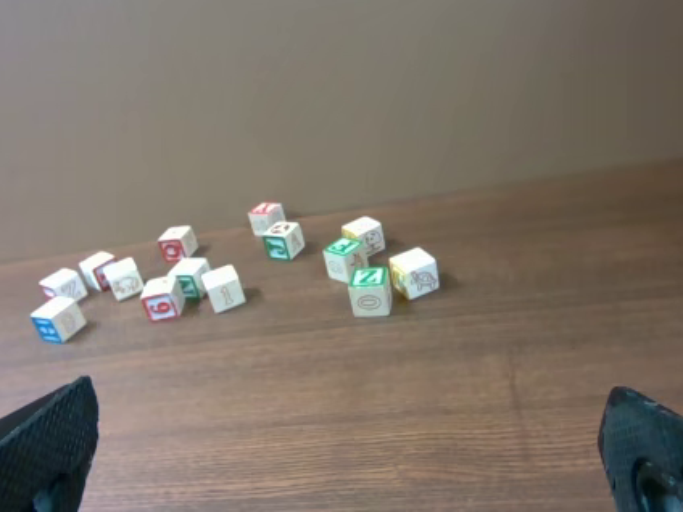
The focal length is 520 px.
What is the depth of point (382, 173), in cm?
62.0
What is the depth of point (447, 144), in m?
0.600
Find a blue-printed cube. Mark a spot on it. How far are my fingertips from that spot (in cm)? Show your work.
Where the fingertips would meet: pixel (348, 412), depth ≈ 9.5 cm
Blue-printed cube: pixel (57, 317), depth ≈ 48.1 cm
Forward = object depth - fingertip depth = 48.1 - 9.5 = 38.6 cm
Right of the fingertips ≈ -27.0 cm
Down from the fingertips ≈ 5.5 cm
Distance = √(forward² + right² + down²) = √(38.6² + (-27.0)² + 5.5²) = 47.4 cm
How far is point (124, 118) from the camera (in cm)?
60.2
